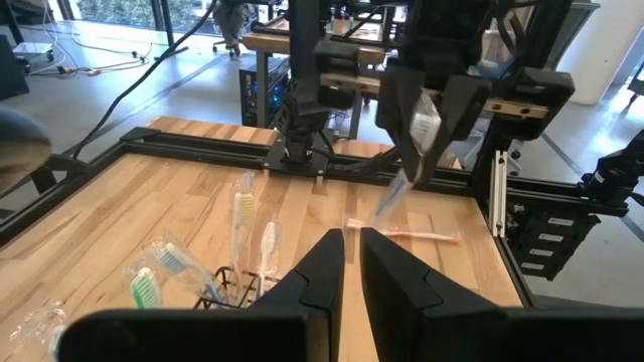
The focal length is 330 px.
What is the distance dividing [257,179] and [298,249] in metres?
0.20

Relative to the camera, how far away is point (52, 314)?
0.37 metres

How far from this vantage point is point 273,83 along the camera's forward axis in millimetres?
2070

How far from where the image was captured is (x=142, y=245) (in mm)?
472

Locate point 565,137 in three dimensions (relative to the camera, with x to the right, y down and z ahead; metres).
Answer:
(2.281, -0.444, 3.053)

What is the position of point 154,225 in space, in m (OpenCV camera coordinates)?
(-0.267, 0.066, 0.510)

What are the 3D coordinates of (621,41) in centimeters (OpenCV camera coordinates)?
(310.7, -148.8, 337.5)

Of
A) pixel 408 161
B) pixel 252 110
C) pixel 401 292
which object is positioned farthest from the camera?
pixel 252 110

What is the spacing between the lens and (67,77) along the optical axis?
3.31m

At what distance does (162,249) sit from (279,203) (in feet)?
1.17

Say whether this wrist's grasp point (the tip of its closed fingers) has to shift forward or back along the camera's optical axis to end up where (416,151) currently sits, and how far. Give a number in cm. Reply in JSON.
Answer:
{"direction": "forward", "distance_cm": 10.1}

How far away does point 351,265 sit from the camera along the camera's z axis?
0.47m

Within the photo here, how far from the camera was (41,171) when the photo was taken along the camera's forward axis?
574 millimetres

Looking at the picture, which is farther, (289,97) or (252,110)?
(252,110)

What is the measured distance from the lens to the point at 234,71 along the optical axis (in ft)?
12.56

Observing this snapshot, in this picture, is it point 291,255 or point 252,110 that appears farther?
point 252,110

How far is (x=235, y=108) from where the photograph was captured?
115.77 inches

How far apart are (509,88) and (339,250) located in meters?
0.22

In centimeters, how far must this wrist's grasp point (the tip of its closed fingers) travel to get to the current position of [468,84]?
16.5

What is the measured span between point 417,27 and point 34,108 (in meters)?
3.54

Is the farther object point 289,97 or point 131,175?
point 131,175

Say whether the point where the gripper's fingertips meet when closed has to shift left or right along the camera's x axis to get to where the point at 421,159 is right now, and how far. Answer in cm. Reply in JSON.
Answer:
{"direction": "right", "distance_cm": 5.2}

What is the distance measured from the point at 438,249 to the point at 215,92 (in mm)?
3179

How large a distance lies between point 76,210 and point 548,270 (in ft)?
2.99

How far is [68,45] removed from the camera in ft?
12.92

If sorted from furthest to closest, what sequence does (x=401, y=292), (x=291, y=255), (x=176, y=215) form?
(x=176, y=215)
(x=291, y=255)
(x=401, y=292)

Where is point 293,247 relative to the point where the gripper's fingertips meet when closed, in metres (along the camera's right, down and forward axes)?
(-0.057, 0.078, 0.384)
